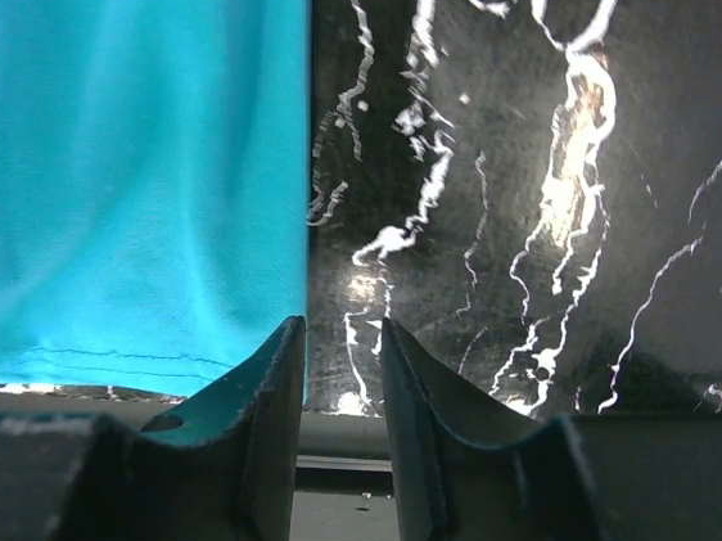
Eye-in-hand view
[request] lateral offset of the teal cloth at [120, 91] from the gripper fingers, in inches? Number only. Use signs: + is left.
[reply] 2
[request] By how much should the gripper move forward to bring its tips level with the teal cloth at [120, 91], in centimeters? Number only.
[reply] 4
